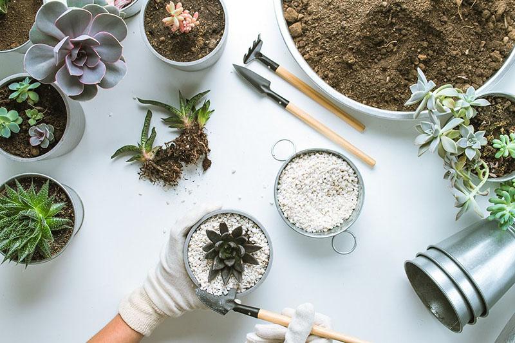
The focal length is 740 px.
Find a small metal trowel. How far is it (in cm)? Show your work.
Pixel: (263, 314)
Edges: (195, 292), (366, 342)
Size in the image = sqrt((366 - 195)**2 + (342 - 292)**2) = 178 px
Actual size ~ 20.8 cm
Distance = focal length * actual size / size in the image = 740 * 20.8 / 178 = 86.5 cm
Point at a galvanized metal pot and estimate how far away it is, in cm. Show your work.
Pixel: (337, 228)
Edges: (297, 152), (351, 251)
Size in the image = sqrt((351 - 297)**2 + (251 - 152)**2) = 113 px
Actual size ~ 13.6 cm
Distance = focal length * actual size / size in the image = 740 * 13.6 / 113 = 89.1 cm
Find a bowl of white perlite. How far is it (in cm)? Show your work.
Pixel: (320, 194)
Edges: (294, 154), (353, 250)
Size in the image = sqrt((353 - 294)**2 + (250 - 154)**2) = 113 px
Actual size ~ 13.7 cm
Distance = focal length * actual size / size in the image = 740 * 13.7 / 113 = 89.7 cm
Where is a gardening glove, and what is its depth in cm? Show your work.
Pixel: (165, 282)
Edges: (140, 333), (203, 206)
Size in the image = sqrt((203 - 140)**2 + (333 - 206)**2) = 142 px
Actual size ~ 17.0 cm
Distance = focal length * actual size / size in the image = 740 * 17.0 / 142 = 88.6 cm
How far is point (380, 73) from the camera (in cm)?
88.5
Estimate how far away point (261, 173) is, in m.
0.93
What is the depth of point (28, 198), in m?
0.85
